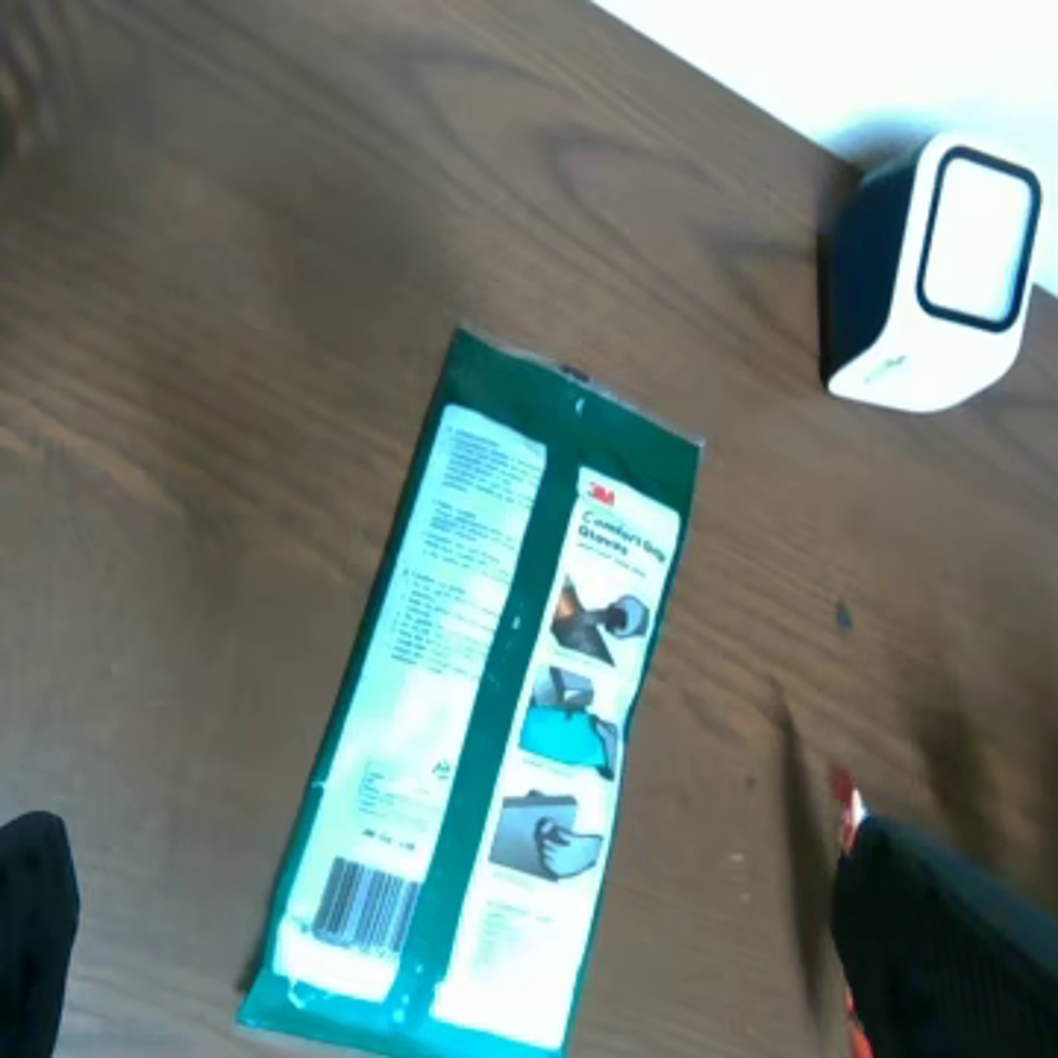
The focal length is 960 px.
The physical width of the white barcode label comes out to 3.6 cm.
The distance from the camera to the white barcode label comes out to 36.6 cm.
